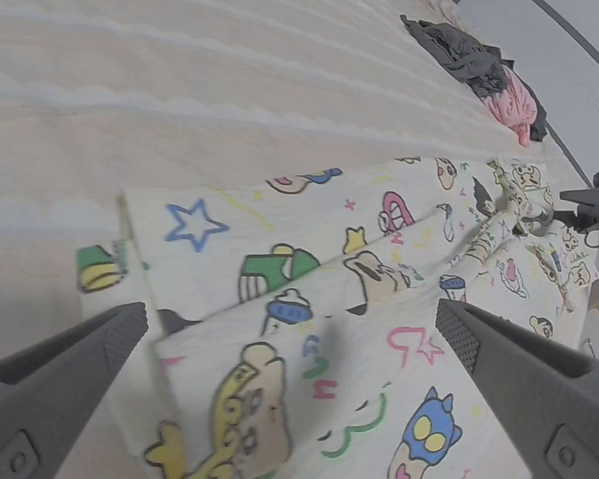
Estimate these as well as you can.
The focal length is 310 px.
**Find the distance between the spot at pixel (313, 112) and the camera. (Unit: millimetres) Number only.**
237

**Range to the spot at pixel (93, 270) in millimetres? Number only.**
108

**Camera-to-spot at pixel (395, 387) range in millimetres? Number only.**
139

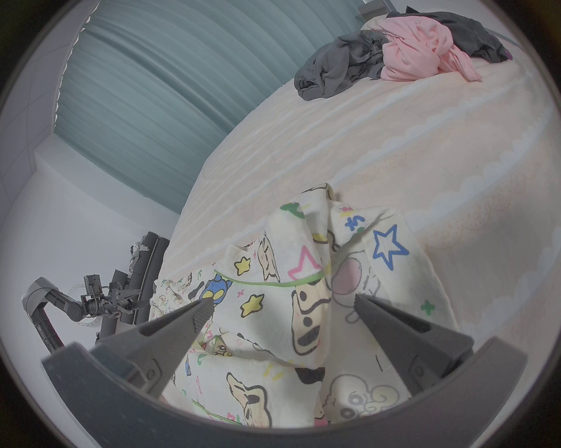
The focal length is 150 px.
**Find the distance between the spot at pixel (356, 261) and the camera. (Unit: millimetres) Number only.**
100

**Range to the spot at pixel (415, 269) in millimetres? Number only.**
70

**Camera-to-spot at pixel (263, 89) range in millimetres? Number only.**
1030

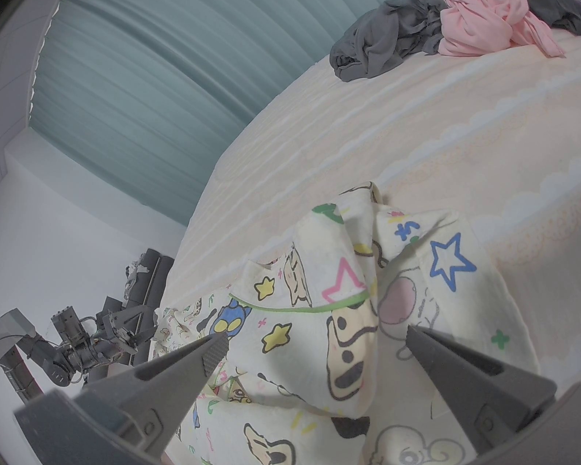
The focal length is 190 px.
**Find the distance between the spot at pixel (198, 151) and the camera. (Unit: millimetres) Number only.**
1591

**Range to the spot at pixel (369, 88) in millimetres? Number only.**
234

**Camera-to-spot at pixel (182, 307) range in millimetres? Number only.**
369

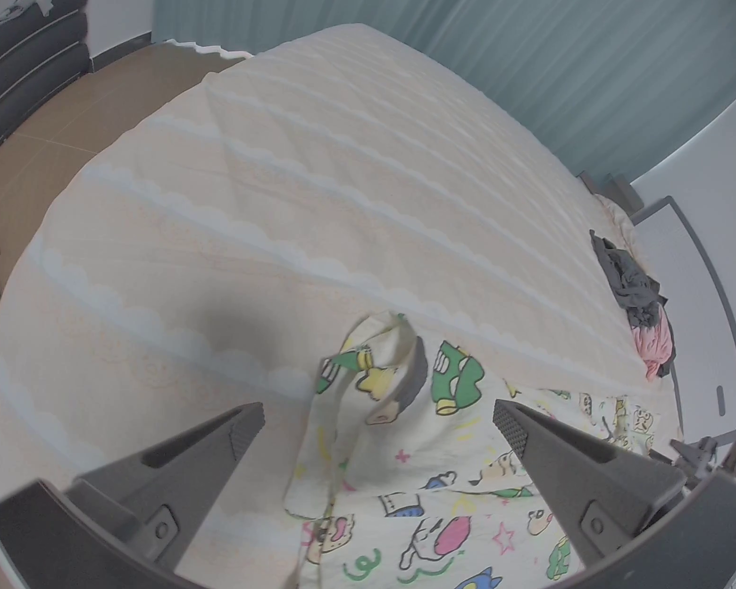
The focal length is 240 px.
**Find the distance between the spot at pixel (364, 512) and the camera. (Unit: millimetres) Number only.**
101

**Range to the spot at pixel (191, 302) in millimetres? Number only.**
118

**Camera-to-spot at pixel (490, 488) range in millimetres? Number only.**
124

